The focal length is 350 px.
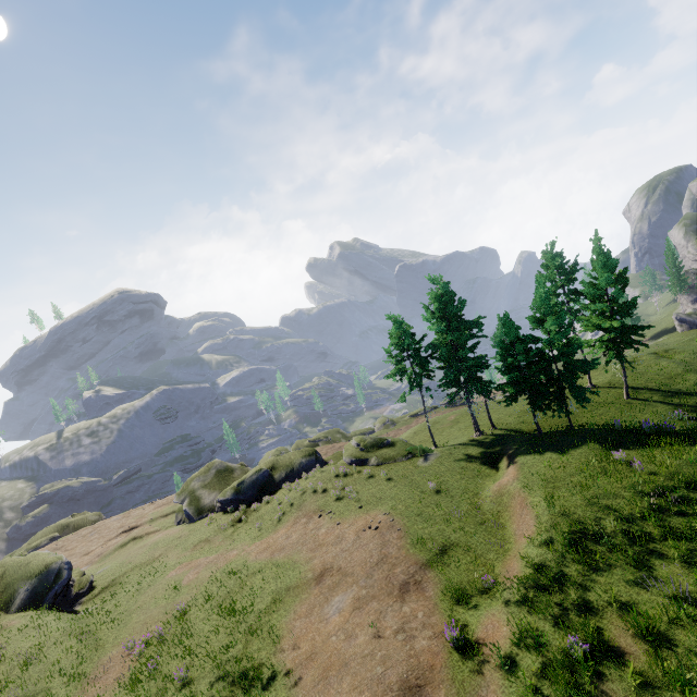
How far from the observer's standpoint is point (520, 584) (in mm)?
13891

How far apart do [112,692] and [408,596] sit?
15.5 meters

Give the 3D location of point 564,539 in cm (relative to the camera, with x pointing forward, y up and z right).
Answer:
(1452, -796, 900)

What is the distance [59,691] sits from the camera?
17828 millimetres

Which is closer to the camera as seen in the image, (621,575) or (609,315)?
(621,575)

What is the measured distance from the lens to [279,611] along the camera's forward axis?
59.4 feet

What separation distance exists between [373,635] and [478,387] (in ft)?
57.0

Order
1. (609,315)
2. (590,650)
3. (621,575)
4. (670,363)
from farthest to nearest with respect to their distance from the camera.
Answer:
(670,363) → (609,315) → (621,575) → (590,650)

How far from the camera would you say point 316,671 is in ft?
44.7

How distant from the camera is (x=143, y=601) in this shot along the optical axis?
25297 millimetres

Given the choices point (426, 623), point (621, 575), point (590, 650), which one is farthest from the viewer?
point (426, 623)

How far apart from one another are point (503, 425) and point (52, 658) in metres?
34.2

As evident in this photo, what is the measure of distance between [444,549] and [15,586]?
3701cm

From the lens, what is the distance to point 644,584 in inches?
439

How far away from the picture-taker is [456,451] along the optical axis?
27.2 meters

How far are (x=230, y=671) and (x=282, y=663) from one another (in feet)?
8.35

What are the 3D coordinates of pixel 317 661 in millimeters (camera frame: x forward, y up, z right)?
(14047, -12620, -1251)

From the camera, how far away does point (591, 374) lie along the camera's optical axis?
36.5 metres

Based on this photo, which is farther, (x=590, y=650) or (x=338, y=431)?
(x=338, y=431)

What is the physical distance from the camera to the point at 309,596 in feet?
60.1

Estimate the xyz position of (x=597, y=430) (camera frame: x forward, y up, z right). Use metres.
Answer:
(21.34, -5.04, 15.24)

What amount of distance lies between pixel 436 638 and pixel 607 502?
934 centimetres

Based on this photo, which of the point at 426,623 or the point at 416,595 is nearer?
the point at 426,623
